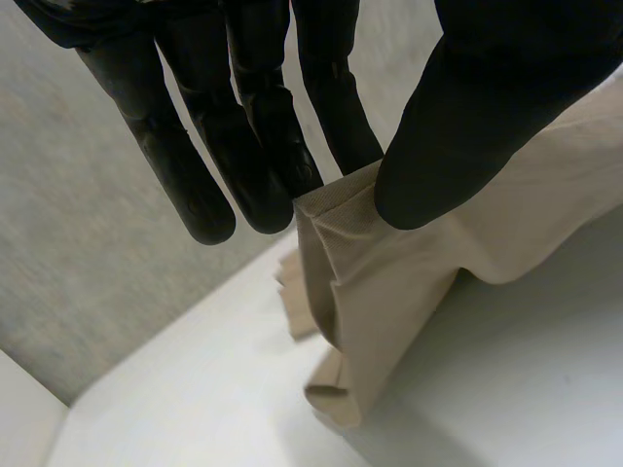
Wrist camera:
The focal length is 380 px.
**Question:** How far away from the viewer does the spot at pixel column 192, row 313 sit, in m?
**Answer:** approx. 0.709 m

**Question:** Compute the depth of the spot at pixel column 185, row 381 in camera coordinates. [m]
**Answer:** approx. 0.536 m

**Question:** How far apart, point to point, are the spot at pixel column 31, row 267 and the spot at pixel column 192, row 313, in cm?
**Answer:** approx. 27.1 cm

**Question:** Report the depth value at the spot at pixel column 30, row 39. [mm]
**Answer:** approx. 580 mm

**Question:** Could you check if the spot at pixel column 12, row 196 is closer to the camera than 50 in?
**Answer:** yep

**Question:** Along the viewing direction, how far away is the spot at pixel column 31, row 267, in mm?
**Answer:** approx. 626 mm

